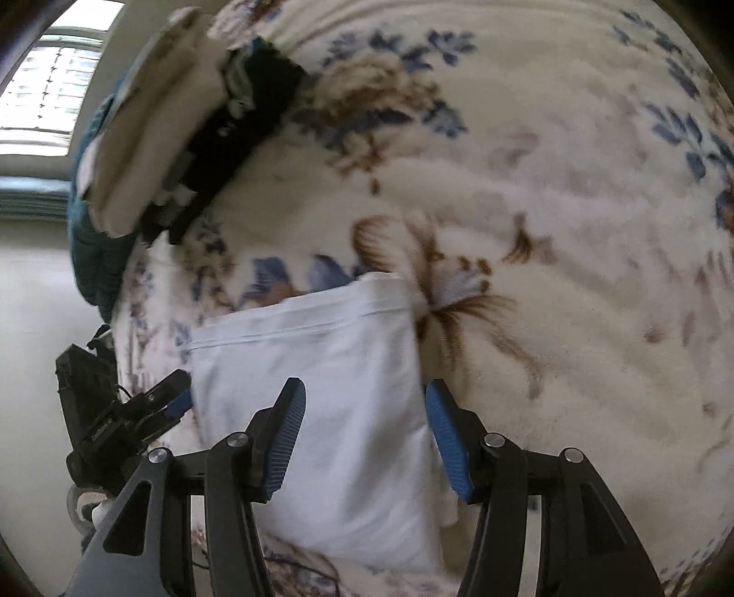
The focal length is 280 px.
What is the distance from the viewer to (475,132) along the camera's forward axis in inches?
6.31

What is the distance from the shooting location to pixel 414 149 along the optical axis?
0.186 metres

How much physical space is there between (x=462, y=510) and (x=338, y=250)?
20.9 centimetres

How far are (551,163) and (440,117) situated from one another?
90 millimetres

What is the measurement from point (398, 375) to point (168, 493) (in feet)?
0.433

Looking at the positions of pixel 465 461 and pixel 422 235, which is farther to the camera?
pixel 422 235

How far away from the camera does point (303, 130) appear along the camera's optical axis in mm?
251

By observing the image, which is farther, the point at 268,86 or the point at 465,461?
the point at 268,86

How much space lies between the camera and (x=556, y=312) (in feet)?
0.429

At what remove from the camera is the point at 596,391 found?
0.366 ft

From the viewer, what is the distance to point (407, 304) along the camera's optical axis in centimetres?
16.9

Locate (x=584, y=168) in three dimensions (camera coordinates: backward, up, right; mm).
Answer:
(-123, 91, 139)

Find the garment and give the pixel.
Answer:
[321,368]

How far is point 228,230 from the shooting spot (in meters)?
0.301

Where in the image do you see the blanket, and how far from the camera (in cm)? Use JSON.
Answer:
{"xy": [551, 230], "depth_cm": 13.5}

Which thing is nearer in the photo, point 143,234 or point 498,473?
point 498,473

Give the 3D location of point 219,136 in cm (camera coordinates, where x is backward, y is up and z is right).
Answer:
(-25.9, 21.1, -17.8)

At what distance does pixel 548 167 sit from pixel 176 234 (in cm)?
47.6

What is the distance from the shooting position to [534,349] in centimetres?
13.7
